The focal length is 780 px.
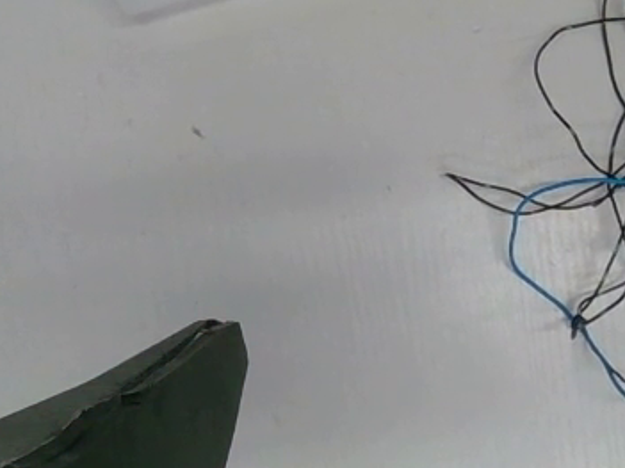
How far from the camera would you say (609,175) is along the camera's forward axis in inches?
13.40

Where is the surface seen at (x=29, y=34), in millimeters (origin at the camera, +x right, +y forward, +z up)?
(-127, 378, 91)

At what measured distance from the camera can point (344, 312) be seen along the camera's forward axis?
0.354m

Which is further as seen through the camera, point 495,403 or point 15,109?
point 15,109

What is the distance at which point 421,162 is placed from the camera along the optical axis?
0.352m

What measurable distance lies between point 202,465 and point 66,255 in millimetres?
259

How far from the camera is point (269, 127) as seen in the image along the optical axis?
14.22 inches

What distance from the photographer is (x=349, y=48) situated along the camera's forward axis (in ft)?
1.175

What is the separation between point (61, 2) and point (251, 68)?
0.092 meters

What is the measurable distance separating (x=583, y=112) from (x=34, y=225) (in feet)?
0.839

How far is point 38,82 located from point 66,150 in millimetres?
34

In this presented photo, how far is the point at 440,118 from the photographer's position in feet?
1.153

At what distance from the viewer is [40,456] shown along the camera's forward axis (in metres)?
0.087

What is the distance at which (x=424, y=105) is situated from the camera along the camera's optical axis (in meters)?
0.353

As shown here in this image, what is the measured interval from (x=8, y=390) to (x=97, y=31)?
0.552ft

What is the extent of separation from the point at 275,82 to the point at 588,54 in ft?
0.479

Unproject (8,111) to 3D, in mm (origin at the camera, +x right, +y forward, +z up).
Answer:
(-136, 378, 56)

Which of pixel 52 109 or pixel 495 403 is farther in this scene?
pixel 52 109

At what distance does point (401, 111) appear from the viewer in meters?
0.354

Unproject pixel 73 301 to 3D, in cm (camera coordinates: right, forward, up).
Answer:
(-10.5, 37.0, -3.1)
